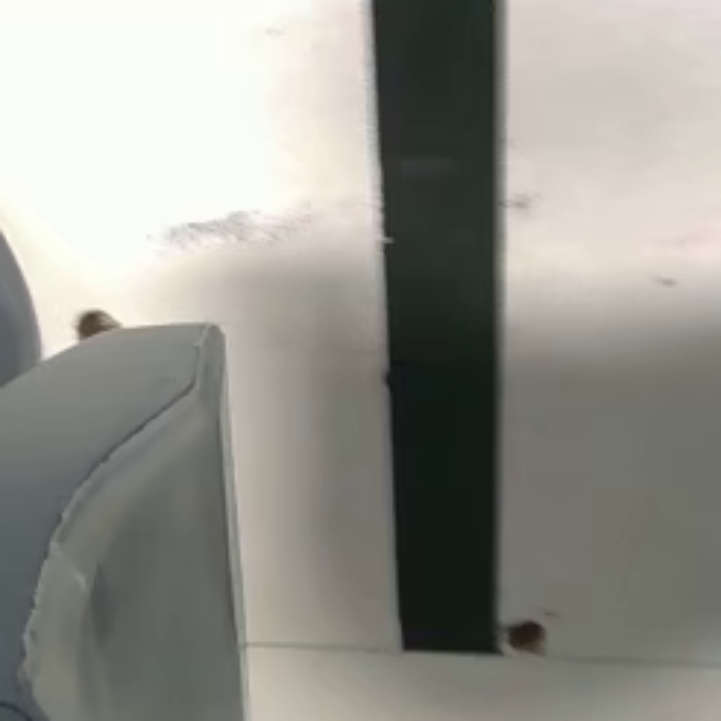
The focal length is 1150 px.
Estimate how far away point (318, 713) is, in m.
0.25
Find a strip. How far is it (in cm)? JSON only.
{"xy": [441, 238], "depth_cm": 19.1}
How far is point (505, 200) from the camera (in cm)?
18.6
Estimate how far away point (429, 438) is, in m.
0.21
